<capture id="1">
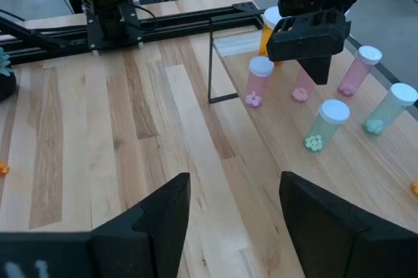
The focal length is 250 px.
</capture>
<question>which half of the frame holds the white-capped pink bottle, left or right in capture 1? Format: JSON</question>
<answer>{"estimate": "right"}</answer>
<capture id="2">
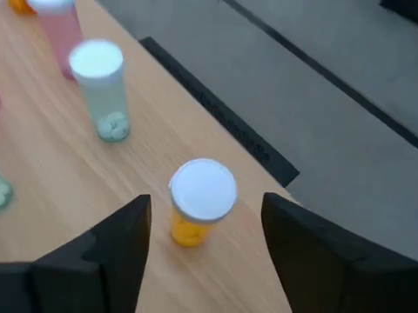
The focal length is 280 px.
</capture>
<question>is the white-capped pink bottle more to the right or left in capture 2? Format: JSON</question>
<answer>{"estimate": "left"}</answer>
